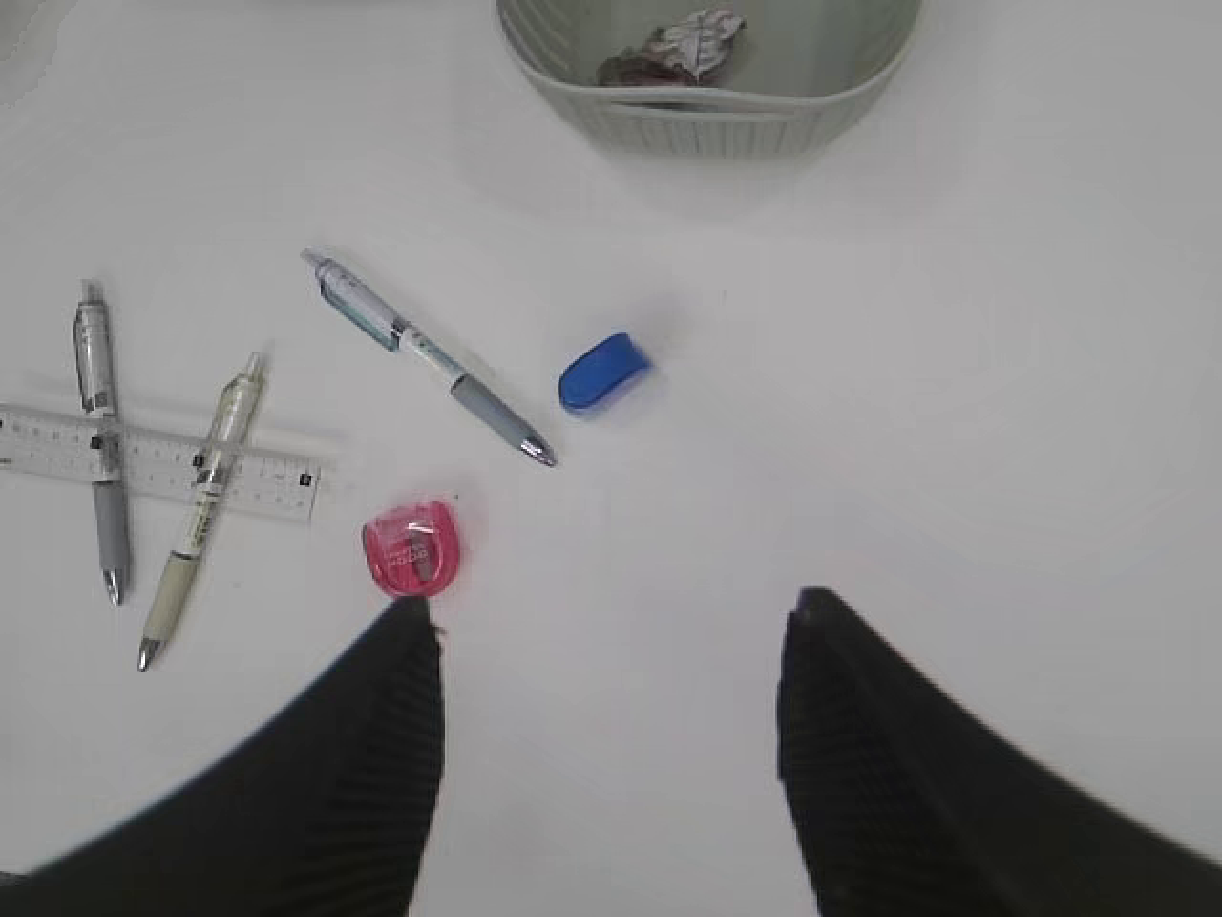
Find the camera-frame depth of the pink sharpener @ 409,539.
40.2 cm

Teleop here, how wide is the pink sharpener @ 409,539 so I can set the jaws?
3.9 cm

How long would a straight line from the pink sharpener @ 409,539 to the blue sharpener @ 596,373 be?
11.0 cm

